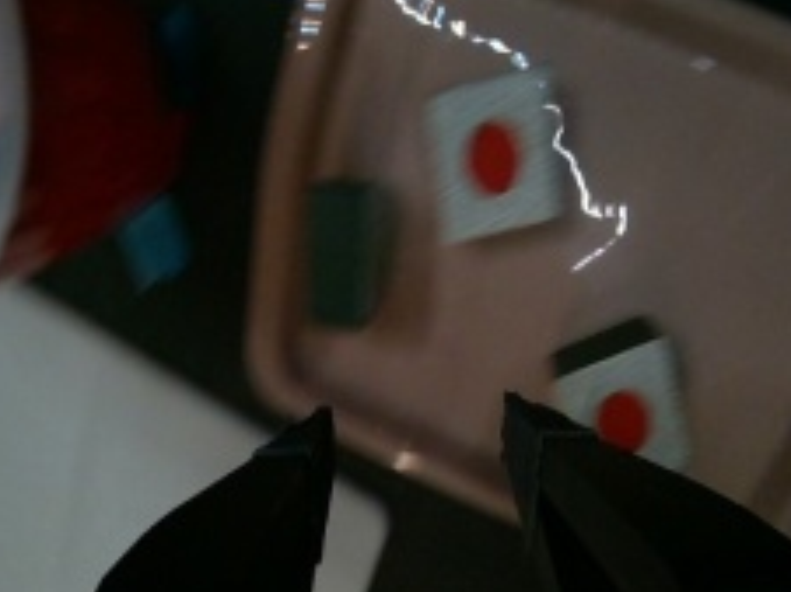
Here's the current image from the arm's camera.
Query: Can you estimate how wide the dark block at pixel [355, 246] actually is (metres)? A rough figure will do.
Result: approx. 0.04m
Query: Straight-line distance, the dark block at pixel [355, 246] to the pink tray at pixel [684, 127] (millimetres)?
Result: approx. 130mm
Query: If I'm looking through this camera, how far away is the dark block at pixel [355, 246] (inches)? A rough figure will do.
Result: approx. 9in
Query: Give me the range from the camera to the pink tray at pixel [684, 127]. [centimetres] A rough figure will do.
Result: approx. 20cm
